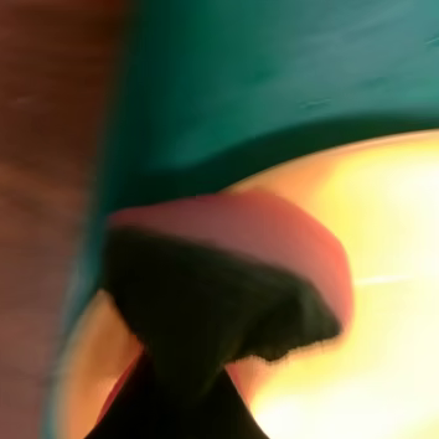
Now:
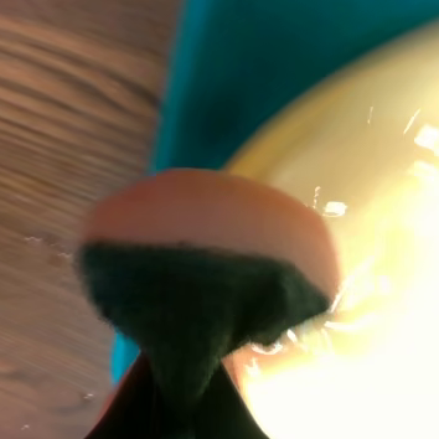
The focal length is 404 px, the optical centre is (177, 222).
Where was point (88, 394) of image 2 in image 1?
out of view
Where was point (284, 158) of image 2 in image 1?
hidden
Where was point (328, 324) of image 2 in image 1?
hidden
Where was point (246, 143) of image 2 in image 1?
hidden
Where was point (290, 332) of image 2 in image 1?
hidden
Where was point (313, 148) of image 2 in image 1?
hidden
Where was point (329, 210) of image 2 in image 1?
hidden
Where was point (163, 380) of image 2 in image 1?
on the gripper
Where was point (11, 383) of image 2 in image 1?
out of view
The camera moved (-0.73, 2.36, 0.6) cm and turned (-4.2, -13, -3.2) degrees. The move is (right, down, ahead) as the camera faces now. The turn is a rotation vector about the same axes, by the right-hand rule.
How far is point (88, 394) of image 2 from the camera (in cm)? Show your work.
Match in image 1: out of view, so can't triangulate
Estimated depth ≈ 19.5 cm
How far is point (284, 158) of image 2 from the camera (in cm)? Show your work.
Match in image 1: hidden, so can't triangulate
Estimated depth ≈ 11.2 cm
